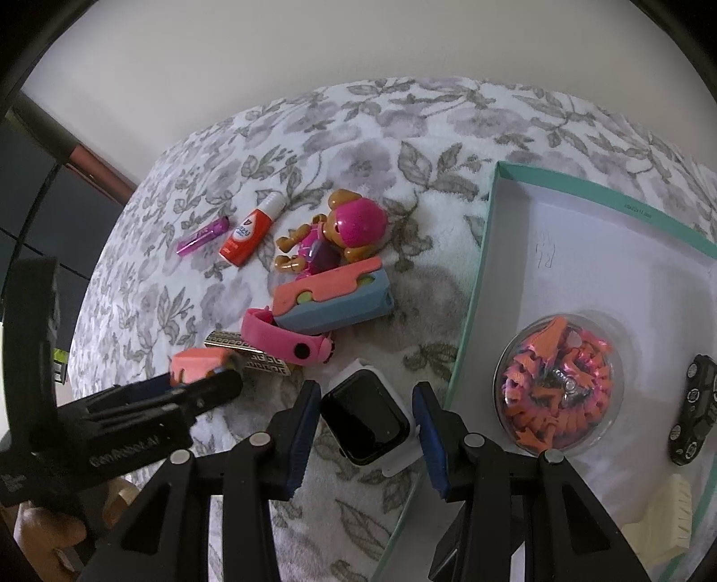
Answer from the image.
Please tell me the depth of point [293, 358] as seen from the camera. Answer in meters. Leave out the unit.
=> 0.137
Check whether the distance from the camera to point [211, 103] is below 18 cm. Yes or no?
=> No.
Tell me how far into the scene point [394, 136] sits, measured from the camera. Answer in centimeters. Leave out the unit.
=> 21.9
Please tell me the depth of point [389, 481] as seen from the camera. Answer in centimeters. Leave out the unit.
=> 13.8
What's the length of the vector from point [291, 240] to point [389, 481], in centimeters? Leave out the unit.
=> 16.8
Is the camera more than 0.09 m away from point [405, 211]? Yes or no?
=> Yes.
